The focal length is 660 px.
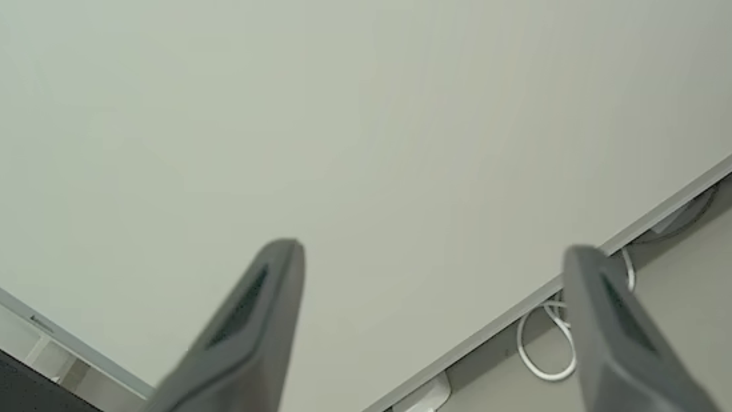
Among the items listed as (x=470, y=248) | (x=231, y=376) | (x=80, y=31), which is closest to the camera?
(x=231, y=376)

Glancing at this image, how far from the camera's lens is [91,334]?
929 mm

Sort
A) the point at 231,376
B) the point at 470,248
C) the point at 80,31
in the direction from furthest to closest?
the point at 470,248 > the point at 80,31 > the point at 231,376

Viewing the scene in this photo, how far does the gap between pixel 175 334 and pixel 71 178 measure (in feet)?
0.816

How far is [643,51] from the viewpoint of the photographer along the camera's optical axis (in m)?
0.670

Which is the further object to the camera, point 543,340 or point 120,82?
point 543,340

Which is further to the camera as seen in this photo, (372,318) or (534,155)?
(372,318)

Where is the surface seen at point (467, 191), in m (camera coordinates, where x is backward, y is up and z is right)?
(-0.769, 0.017, 0.120)

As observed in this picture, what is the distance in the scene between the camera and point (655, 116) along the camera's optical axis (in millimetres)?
703

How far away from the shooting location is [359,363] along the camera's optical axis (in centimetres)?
92.2

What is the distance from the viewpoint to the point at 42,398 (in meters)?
2.215

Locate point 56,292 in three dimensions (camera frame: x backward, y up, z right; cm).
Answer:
(-89.6, -11.5, -40.5)

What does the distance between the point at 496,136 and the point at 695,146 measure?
0.231 meters

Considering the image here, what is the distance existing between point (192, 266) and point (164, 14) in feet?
1.037

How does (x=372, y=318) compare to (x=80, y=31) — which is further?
(x=372, y=318)

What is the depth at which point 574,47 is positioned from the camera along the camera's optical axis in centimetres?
67.4

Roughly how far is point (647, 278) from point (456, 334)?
264 mm

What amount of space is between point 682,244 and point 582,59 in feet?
0.963

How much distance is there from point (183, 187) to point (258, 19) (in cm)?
22.7

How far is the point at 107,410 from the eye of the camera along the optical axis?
2586mm

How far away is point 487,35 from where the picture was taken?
677 millimetres

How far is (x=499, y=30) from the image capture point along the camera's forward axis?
0.673 m

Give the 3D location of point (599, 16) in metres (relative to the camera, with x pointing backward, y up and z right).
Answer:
(-0.657, 0.196, 0.240)
